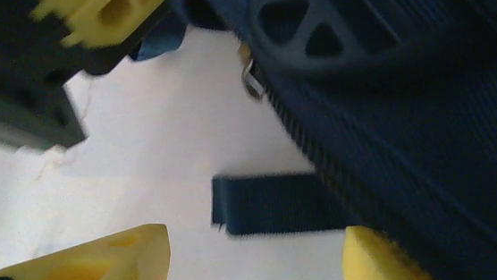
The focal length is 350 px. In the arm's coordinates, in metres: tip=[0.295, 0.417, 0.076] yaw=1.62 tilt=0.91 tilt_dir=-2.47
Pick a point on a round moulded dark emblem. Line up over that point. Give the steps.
Round moulded dark emblem: pixel (329, 10)
Where the gripper would land: (342, 228)
Gap right in the image ≈ 0.033 m (as if seen from straight overhead; perspective puts the point's pixel left of the landing spot)
Gap up in the image ≈ 0.046 m
Image right, in the arm's axes = (cos(yaw), sin(yaw)) = (cos(1.62), sin(1.62)) = (-0.049, 0.999)
Image up, in the arm's axes = (-sin(yaw), cos(yaw)) = (-0.999, -0.049)
Move = gap right × image right + gap up × image up = 0.033 × (-0.049, 0.999) + 0.046 × (-0.999, -0.049) = (-0.048, 0.031) m
Target = tip + move = (0.295, 0.417) + (-0.048, 0.031) = (0.247, 0.448) m
Distance to move = √((-0.048)² + 0.031²) = 0.057 m
Lined up before moving (within 0.02 m)? 0.057 ≥ 0.02, so no
